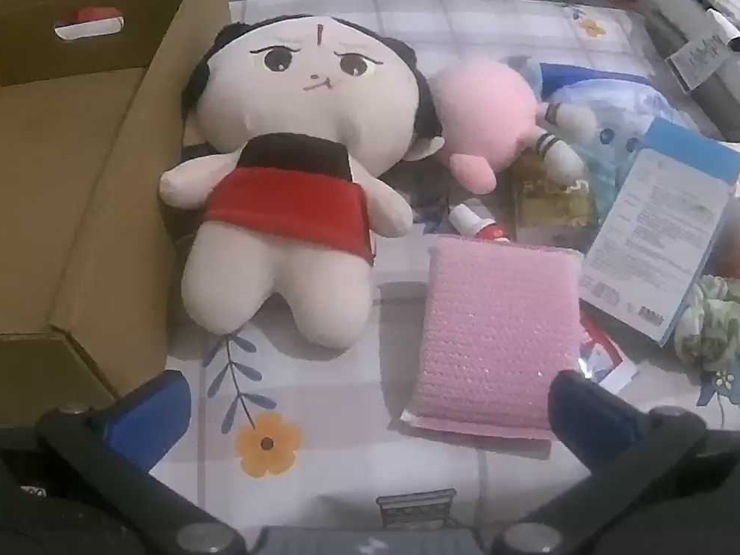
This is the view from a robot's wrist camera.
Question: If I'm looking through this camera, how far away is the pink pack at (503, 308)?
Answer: 28.7 centimetres.

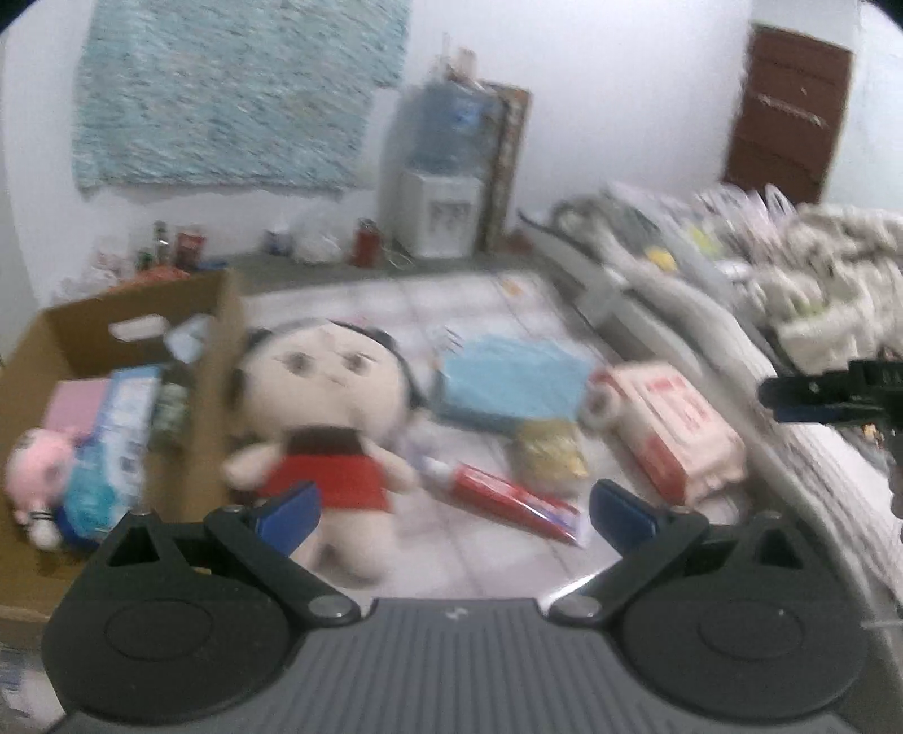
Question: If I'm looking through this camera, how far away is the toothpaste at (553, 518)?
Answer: 34.1 centimetres.

